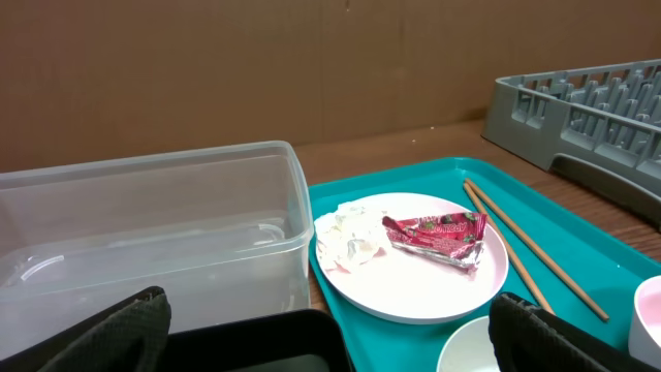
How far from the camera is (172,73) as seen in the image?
0.510 meters

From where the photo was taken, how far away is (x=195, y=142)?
0.568 metres

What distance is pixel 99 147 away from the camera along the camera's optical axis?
53.5cm

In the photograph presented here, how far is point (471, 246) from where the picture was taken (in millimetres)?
313

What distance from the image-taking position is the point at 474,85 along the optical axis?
666 millimetres

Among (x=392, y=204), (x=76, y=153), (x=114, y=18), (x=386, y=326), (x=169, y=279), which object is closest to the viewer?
(x=169, y=279)

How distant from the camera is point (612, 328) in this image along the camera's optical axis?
0.268 metres

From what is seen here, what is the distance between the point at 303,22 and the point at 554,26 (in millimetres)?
505

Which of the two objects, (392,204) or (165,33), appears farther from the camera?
(165,33)

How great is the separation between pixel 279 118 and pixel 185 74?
0.161m

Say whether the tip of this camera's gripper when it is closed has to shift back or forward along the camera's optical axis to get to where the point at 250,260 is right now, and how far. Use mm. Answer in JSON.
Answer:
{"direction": "forward", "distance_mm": 127}

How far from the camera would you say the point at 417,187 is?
18.34 inches

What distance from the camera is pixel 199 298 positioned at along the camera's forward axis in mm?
232

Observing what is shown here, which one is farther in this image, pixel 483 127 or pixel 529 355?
pixel 483 127

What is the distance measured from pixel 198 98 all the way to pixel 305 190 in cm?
35.2

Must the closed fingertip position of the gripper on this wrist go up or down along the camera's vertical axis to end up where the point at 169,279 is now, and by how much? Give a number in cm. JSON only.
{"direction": "down", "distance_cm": 2.6}

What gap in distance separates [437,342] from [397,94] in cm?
46.9

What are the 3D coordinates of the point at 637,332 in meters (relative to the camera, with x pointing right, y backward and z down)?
(0.207, -0.225, 0.098)

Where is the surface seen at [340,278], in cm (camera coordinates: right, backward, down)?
(0.8, -31.0, 8.4)

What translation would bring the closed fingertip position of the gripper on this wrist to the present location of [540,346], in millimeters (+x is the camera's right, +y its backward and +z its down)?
(47, 22, 2)

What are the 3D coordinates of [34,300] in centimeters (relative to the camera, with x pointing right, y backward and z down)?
(-17.9, -20.0, 6.8)

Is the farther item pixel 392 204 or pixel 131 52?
pixel 131 52

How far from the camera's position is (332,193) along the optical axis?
0.458 metres

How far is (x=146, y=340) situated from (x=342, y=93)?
55.5 cm

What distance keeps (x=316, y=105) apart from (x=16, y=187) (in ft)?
1.362

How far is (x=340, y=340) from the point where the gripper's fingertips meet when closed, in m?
0.156

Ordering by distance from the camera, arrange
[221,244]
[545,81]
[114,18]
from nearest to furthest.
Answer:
[221,244]
[114,18]
[545,81]
